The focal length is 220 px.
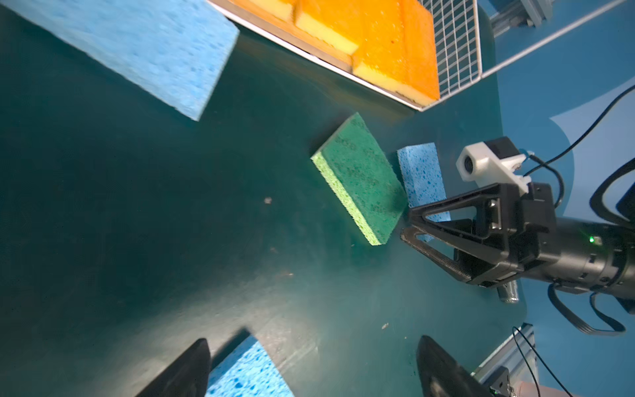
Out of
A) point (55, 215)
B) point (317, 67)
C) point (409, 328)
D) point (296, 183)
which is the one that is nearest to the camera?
point (55, 215)

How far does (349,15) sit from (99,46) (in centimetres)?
19.1

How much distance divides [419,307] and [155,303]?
29.0cm

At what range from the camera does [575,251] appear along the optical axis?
0.17m

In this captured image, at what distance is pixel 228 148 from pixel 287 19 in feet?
0.36

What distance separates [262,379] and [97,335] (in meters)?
0.10

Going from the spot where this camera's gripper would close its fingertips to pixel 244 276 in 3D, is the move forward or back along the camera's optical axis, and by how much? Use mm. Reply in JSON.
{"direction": "forward", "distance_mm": 74}

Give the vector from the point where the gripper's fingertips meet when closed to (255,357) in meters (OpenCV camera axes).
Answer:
(-0.040, 0.044, 0.059)

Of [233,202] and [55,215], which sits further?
[233,202]

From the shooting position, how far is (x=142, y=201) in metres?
0.14

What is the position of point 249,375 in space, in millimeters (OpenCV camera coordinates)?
(-44, 103, 151)

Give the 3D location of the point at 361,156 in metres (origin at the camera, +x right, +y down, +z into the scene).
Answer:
(0.047, -0.051, 0.223)

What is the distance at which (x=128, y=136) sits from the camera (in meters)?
0.14

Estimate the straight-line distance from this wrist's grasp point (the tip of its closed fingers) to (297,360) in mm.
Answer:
116

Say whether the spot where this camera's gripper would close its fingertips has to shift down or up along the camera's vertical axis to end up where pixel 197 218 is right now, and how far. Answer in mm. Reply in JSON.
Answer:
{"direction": "up", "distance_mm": 46}

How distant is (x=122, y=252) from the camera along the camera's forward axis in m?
0.13

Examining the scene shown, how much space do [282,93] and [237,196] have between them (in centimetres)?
9.8

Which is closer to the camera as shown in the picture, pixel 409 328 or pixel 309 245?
pixel 309 245

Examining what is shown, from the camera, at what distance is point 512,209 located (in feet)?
0.61

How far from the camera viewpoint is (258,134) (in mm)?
184

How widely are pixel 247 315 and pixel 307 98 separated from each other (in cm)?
18.6

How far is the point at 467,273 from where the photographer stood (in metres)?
0.22

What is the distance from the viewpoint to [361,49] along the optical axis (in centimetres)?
21.7

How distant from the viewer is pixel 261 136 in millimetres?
185

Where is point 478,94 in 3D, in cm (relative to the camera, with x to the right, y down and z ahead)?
(34.0, -22.9, 46.1)

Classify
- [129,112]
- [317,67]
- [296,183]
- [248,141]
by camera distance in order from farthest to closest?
[317,67], [296,183], [248,141], [129,112]

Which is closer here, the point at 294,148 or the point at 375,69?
the point at 294,148
